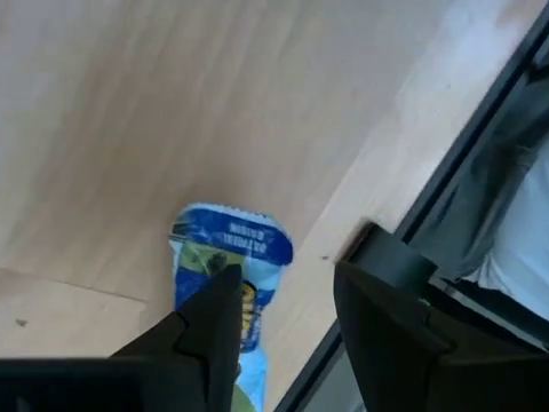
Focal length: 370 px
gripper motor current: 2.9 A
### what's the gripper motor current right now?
the gripper motor current reads 2.9 A.

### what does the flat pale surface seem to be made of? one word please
wood

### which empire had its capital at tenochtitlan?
the aztec empire

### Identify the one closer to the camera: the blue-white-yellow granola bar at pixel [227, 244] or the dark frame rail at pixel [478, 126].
blue-white-yellow granola bar

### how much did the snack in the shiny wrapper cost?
i can't tell the price from this photo.

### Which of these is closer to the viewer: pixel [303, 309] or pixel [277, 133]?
pixel [277, 133]

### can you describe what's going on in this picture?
a black gripper is reaching down towards a blue wrapped packet lying on a light wood-look surface. a dark rail runs diagonally along the right side, with some grey and pale blue fabric-like stuff beyond it. the image is a bit blurry.

